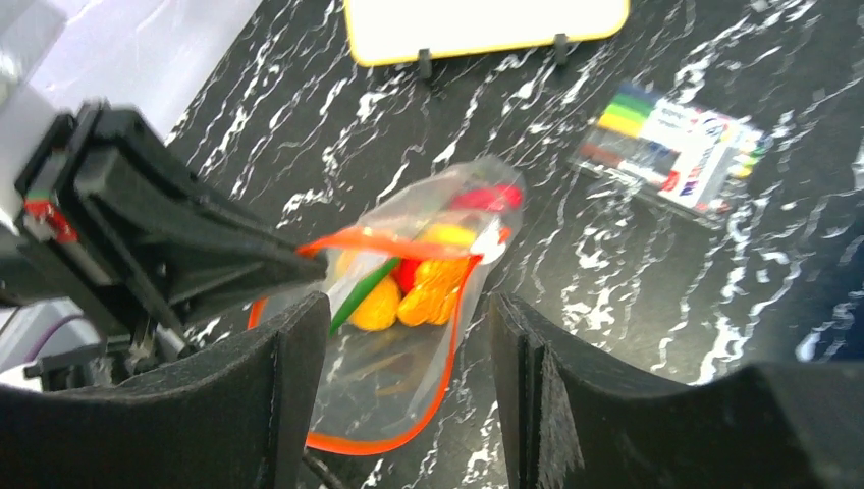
Prompt: How far into the scene is the bag at (408, 307), counting from the camera?
Response: Somewhere near 41.0cm.

Prompt: Operator question: is the bag at (408, 307) to the gripper's left in this view? (yes/no)
Response: Yes.

